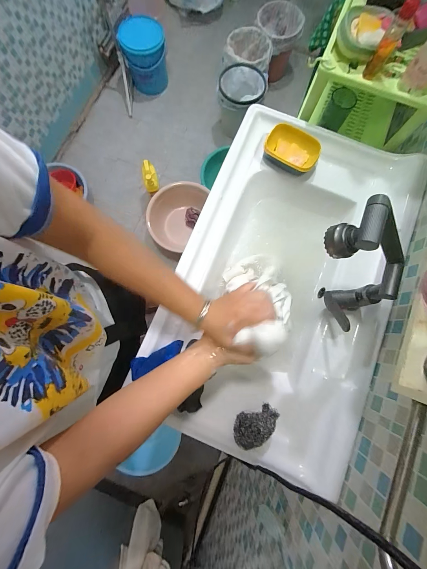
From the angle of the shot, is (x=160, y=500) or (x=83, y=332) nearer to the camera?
(x=83, y=332)

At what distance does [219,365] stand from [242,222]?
0.39 metres

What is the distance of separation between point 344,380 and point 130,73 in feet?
6.61

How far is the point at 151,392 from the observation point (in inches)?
13.19

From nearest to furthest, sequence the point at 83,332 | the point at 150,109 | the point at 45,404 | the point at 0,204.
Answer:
the point at 0,204
the point at 45,404
the point at 83,332
the point at 150,109

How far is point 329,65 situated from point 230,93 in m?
1.01

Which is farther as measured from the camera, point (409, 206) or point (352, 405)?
point (409, 206)

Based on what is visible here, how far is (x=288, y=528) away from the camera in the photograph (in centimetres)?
55.5

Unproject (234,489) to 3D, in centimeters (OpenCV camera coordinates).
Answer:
(8.5, 85.1, 99.3)

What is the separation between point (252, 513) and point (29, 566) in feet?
2.73

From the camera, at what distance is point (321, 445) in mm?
482

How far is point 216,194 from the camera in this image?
23.05 inches

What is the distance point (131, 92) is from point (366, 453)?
6.876ft

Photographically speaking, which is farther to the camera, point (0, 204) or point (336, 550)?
point (336, 550)

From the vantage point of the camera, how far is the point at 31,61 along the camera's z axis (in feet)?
3.84

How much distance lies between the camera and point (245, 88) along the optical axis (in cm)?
128.3

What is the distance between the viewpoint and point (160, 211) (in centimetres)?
142.6

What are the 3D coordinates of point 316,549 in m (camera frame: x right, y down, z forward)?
(0.196, 0.506, 0.457)

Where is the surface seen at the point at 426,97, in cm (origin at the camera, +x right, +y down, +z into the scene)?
(45.2, -39.8, 50.9)

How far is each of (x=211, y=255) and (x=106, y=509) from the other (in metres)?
1.17

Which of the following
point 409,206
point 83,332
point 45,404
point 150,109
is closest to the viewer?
point 45,404

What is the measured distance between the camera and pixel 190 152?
1519mm

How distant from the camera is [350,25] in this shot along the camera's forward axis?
52.3 centimetres
